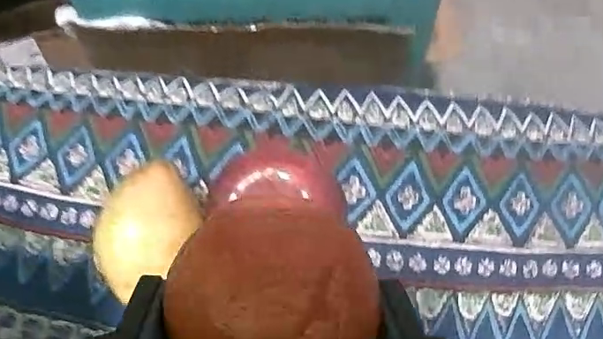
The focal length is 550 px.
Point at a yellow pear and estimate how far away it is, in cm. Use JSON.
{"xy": [144, 229], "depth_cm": 26.3}
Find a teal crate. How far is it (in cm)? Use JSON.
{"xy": [257, 3], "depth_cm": 47.2}
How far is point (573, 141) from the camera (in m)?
0.32
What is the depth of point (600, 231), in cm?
30.1
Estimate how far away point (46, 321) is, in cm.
29.4
